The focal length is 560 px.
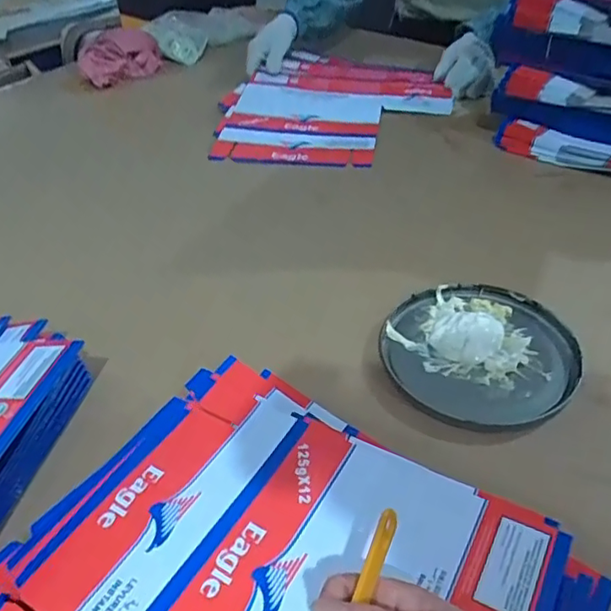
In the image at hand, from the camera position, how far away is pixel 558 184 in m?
0.757

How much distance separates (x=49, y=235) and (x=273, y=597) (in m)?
0.388

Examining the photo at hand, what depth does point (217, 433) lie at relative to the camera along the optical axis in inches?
17.27

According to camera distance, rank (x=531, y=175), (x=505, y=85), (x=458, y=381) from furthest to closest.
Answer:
(x=531, y=175) → (x=505, y=85) → (x=458, y=381)

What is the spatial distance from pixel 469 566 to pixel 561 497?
0.358ft

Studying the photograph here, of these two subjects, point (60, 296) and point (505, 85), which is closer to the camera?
point (60, 296)

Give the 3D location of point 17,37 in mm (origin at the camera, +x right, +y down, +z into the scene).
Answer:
(-1178, -1095, 2297)

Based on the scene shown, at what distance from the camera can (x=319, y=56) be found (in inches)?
38.78

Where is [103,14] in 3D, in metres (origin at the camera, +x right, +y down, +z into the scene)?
(-0.858, -1.234, 2.387)

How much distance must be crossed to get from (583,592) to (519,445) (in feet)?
0.388

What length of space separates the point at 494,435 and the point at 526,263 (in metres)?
0.568

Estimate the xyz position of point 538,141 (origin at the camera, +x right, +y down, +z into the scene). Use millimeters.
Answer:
(316, -222, 763)

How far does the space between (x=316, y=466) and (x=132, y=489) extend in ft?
0.435

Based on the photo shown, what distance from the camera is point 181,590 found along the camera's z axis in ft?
1.133

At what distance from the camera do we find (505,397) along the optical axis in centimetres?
46.7

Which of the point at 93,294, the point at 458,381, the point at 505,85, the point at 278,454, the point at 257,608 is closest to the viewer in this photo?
the point at 257,608

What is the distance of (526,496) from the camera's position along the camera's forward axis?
1.361 ft

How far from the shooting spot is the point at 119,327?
55.1cm

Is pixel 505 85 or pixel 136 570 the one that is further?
pixel 505 85

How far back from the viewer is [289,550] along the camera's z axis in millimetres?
363

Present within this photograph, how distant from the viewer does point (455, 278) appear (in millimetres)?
1044

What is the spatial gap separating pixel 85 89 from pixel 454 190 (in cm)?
64.2

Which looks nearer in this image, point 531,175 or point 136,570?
point 136,570
